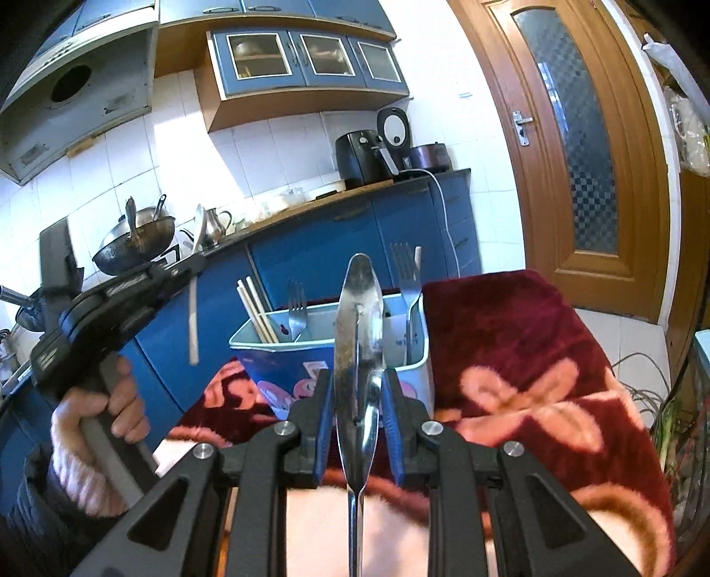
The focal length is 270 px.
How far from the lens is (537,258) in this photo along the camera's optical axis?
3.941 ft

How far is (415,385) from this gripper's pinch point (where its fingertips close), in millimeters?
107

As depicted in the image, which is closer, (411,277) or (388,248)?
(411,277)

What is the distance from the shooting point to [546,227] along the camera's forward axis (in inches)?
42.91

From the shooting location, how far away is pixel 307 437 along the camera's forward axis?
77 mm

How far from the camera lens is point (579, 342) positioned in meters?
0.24

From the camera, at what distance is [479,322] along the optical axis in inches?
13.92

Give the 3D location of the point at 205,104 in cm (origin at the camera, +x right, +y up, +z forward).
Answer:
(-64.9, 88.2, 79.2)

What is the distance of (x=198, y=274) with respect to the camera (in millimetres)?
220

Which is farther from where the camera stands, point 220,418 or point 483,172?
point 483,172

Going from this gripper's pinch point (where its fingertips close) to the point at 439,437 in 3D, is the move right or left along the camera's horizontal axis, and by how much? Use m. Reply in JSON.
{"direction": "right", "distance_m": 0.024}

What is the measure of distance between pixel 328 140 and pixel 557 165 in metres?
1.20

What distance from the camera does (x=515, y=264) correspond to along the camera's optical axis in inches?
53.39

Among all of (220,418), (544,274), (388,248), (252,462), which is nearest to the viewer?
(252,462)

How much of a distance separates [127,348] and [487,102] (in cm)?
175.6

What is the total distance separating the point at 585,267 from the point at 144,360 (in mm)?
1792

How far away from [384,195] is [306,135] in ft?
2.18

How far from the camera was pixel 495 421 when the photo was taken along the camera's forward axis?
20.5 cm

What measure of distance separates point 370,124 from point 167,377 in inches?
66.69

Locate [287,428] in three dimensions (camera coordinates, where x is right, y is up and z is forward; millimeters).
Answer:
(-21, -38, 78)

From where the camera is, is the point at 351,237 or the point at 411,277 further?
the point at 351,237

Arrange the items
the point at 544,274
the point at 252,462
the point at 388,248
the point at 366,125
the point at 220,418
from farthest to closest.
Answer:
the point at 366,125 > the point at 544,274 > the point at 388,248 > the point at 220,418 > the point at 252,462

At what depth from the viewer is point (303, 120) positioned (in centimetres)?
118.0

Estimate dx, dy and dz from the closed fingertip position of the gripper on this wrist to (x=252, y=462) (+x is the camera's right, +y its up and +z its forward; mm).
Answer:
(-29, -5, -68)

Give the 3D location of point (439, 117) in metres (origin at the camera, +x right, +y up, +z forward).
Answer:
(0.476, 1.076, 1.212)

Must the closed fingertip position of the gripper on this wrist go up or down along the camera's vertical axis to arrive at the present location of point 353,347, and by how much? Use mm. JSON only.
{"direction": "up", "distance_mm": 19}

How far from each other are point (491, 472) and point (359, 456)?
5.9cm
